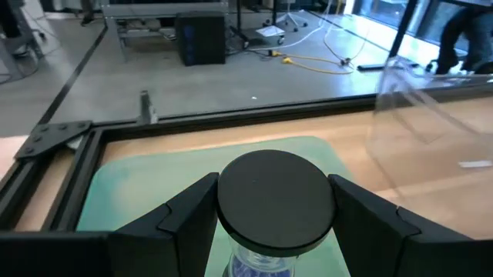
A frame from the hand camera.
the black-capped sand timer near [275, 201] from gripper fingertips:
2 centimeters
